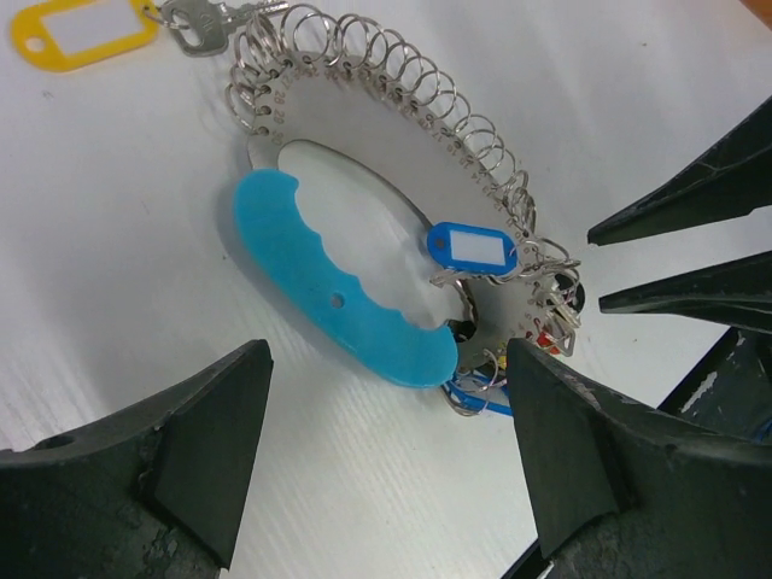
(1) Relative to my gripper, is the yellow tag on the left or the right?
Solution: left
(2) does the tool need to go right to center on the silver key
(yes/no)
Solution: no
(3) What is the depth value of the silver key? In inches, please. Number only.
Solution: 7.5
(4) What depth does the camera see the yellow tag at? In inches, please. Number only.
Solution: 6.7
